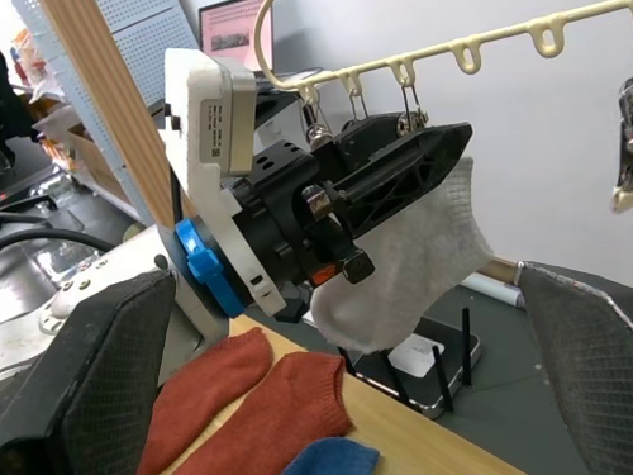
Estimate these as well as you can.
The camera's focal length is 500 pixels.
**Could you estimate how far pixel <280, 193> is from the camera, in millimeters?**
The camera is 210 mm from pixel <280, 193>.

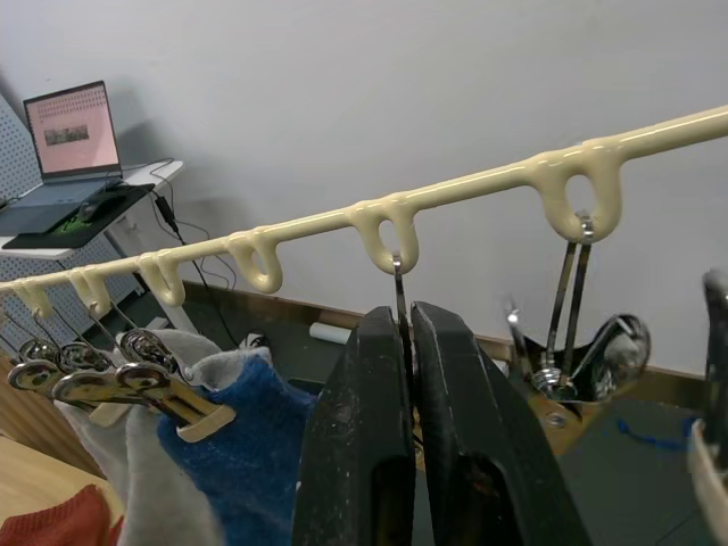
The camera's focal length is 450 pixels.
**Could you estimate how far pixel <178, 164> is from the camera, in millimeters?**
The camera is 1108 mm from pixel <178, 164>.

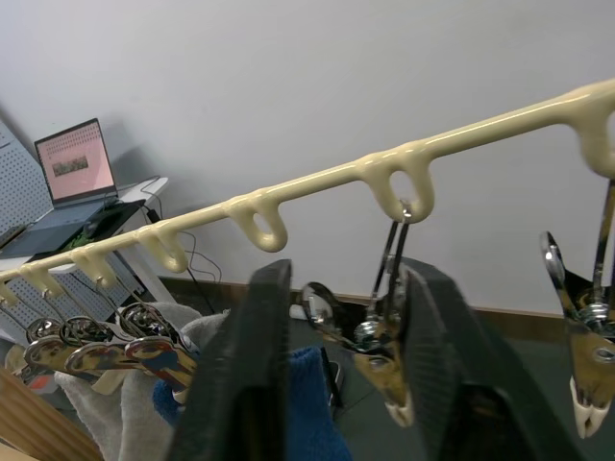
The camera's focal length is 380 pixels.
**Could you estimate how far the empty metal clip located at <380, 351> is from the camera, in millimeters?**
The camera is 97 mm from the empty metal clip located at <380, 351>.

